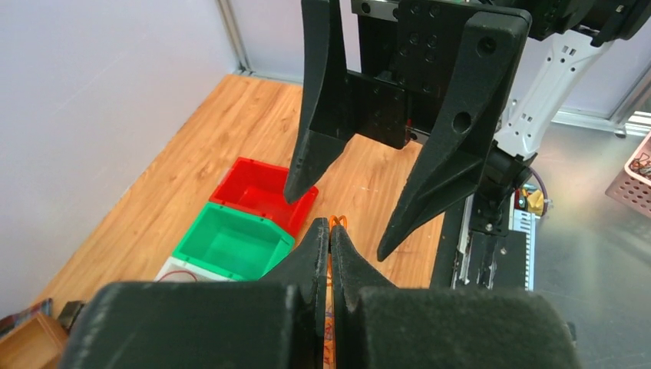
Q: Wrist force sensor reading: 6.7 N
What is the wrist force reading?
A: The wrist force sensor reads 6.7 N.
Q: What's the depth of pixel (363, 52) in this frame? Round it.
A: 20 cm
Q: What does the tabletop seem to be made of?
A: Wood, or a wood-look surface
Q: Pixel (163, 258) and the wooden table at (223, 123): which one is nearer to the camera?
A: pixel (163, 258)
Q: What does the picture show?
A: A black robot gripper is seen above a table with a red bin and a green bin on it, with another gripper's dark fingers in the foreground.
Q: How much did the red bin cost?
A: Can't tell from the photo
